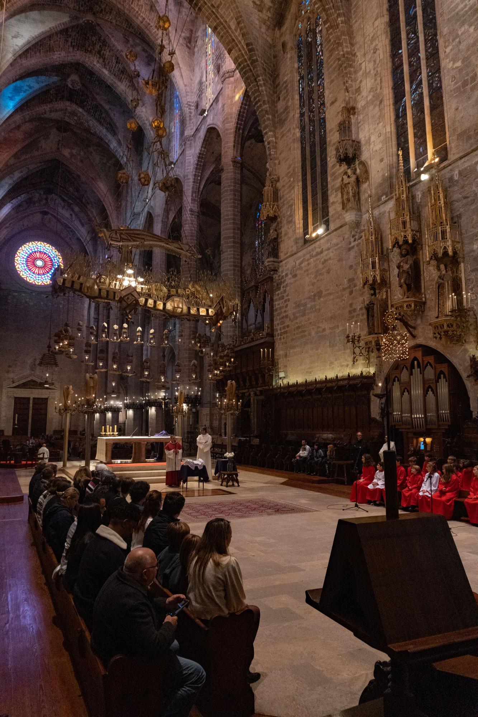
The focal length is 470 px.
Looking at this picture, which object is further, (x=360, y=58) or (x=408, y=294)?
(x=360, y=58)

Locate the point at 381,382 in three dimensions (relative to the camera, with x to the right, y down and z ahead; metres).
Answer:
(3.74, 0.63, 12.39)

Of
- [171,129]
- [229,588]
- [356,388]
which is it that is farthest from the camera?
[171,129]

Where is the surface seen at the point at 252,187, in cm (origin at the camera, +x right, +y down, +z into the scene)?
(80, -974, 2686)

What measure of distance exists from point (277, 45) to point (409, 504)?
18258 mm

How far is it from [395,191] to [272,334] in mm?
7798

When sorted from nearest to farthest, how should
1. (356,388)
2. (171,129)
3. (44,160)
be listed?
(356,388)
(171,129)
(44,160)

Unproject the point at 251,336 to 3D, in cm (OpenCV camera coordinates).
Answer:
(53, -93, 1952)

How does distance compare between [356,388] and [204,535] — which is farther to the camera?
[356,388]

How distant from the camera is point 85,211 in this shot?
126 feet

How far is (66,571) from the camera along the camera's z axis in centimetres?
325

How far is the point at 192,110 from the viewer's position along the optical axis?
24.6 meters

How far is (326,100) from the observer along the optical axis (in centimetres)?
1540

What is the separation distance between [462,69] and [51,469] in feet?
38.2

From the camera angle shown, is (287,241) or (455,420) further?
(287,241)

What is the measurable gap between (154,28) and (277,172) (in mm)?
11422

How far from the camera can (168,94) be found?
27.8 meters

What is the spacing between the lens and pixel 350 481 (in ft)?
40.1

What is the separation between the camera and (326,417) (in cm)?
1471

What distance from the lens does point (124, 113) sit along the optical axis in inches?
1198

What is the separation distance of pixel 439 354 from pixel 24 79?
28102mm

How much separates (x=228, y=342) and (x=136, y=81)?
17.5 m

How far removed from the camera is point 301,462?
46.9 feet
